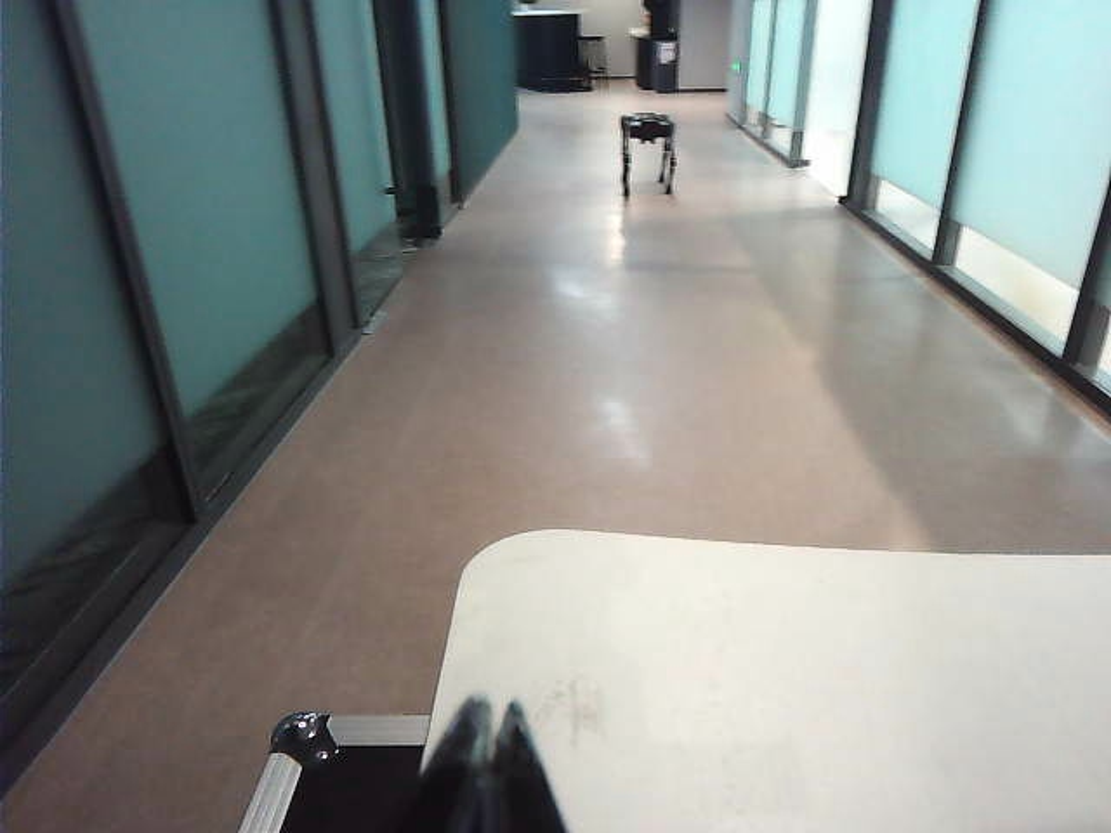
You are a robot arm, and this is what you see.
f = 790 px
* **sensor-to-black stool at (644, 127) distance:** 557 cm
